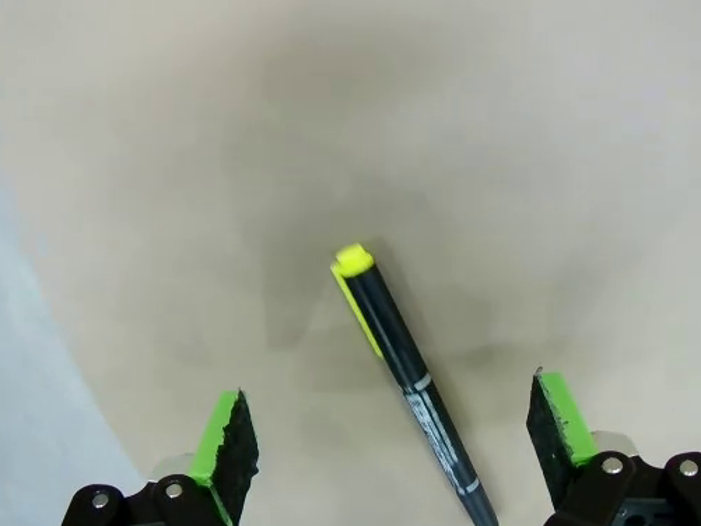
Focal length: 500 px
- Determine whether the tabletop at (514, 94) is positioned at a distance of less than 190 mm from the camera. Reply YES or NO.
= YES
- Estimate depth: pixel (263, 13). [mm] Digits only.
= 131
- From the camera, how far is pixel (476, 7) (mm)? Digits only.
= 125
